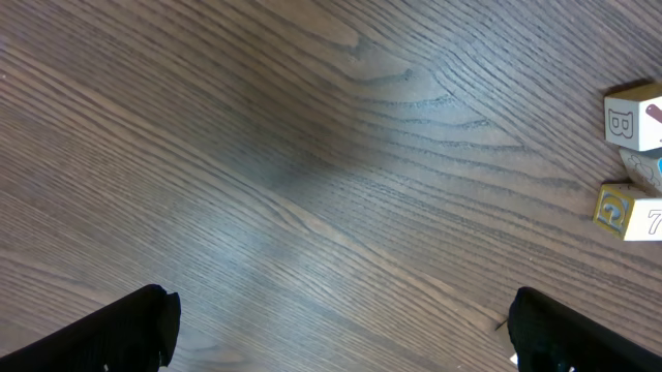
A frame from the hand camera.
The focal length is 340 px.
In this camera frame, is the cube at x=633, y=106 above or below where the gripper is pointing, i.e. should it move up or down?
up
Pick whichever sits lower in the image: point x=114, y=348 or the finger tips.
point x=114, y=348
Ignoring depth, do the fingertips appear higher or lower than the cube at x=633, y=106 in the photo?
lower
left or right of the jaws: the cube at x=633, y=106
right
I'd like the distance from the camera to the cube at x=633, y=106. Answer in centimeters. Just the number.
19.2
